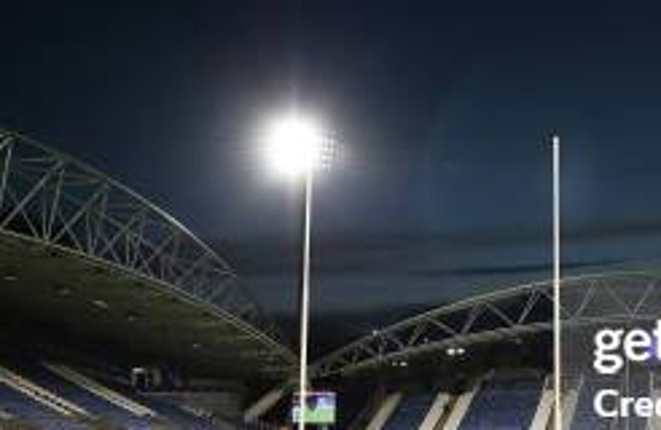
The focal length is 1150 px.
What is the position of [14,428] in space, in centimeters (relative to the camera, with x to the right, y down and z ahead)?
(-1522, 1034, 5731)

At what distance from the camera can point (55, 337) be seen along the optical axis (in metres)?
74.6

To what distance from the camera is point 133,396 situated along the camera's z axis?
3028 inches

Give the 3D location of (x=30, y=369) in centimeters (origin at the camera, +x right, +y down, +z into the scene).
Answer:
(-1751, 906, 6936)

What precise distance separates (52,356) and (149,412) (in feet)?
24.4

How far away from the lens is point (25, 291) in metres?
60.0

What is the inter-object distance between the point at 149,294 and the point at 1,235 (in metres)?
14.7

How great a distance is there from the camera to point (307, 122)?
68.8 ft

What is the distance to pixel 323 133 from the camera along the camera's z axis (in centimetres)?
4924

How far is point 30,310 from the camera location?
66.0m

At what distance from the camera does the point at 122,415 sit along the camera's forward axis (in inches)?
2735

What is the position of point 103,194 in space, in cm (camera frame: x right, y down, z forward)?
(-977, -89, 5072)

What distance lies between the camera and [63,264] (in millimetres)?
52853

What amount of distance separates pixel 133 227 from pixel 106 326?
15782 mm

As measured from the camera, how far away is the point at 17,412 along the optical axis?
5975cm
